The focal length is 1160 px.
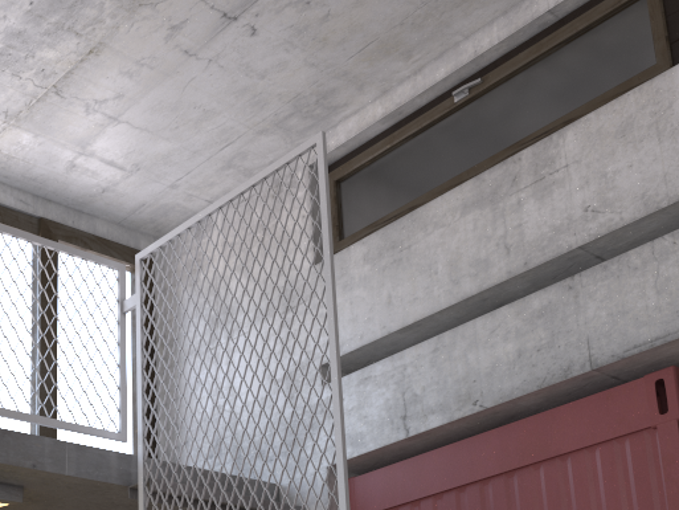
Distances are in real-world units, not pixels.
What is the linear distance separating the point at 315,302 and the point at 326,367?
1.20 ft

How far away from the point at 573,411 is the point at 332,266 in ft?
4.02

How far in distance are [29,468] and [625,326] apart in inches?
103

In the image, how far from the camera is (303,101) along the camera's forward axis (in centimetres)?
634

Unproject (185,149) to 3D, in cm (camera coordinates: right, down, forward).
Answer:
(-85, -57, 665)

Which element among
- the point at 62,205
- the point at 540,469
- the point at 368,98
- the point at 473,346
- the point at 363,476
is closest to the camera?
the point at 540,469

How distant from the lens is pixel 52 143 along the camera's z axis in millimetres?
6508

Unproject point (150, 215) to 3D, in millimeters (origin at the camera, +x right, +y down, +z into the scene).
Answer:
(-1159, -234, 7256)

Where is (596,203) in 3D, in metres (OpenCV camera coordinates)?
(1.08, -0.20, 5.11)

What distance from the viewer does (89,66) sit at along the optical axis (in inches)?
234

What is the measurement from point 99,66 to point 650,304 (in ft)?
9.59

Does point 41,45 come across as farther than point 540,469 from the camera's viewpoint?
Yes

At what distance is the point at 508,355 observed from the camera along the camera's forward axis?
17.1 ft

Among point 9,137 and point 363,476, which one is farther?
point 9,137

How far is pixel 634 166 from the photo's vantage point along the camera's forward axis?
16.5ft

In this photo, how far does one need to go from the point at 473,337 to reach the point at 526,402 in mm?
414

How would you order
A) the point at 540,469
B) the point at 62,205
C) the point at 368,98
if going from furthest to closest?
1. the point at 62,205
2. the point at 368,98
3. the point at 540,469

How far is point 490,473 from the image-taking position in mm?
5193

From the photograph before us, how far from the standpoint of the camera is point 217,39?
19.2ft

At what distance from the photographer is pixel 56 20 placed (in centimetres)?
564

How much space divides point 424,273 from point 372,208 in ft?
2.28

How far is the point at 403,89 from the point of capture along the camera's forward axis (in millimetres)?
6236
